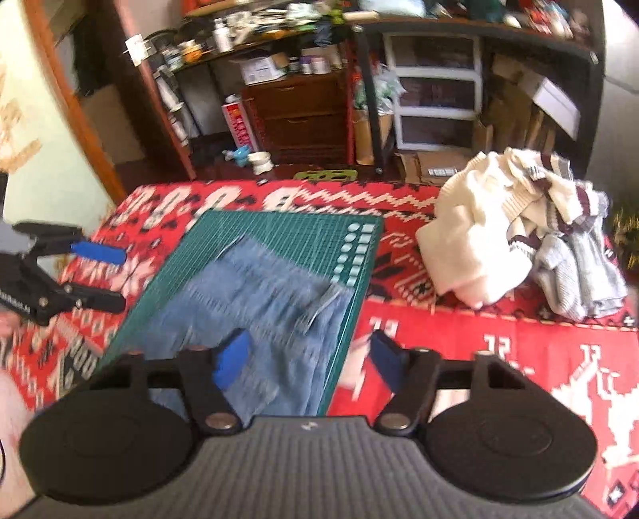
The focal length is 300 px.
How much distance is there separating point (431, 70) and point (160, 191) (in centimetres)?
129.7

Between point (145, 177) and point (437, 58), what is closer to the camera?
point (437, 58)

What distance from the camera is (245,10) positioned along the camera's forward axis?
3.669 ft

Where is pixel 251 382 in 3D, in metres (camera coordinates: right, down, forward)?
(-0.050, 0.106, 0.244)

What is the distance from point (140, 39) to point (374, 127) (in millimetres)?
1433

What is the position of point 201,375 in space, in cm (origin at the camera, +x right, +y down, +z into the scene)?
(-2.9, 3.1, 7.2)

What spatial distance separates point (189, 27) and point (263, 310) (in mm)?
1831

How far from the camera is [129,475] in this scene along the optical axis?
33mm

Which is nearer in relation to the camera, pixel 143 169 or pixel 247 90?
pixel 247 90

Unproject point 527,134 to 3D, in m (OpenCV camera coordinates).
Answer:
(0.875, -0.510, 0.861)

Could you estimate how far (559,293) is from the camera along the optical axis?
20.8 cm

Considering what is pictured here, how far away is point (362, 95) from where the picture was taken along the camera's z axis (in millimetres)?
1150

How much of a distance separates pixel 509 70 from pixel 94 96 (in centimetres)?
325.8

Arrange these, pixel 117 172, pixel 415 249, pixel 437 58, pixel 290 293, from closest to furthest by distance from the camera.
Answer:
pixel 290 293 → pixel 415 249 → pixel 437 58 → pixel 117 172

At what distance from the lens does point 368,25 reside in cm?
79.6

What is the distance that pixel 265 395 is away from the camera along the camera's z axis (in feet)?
0.763

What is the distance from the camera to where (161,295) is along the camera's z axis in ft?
1.226

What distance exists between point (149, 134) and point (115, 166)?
0.934m

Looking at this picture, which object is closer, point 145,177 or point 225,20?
point 225,20

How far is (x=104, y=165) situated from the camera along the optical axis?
1216mm

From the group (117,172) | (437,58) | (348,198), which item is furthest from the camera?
(117,172)

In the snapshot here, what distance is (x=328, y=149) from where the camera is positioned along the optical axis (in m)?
1.445

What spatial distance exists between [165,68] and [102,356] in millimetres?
1678
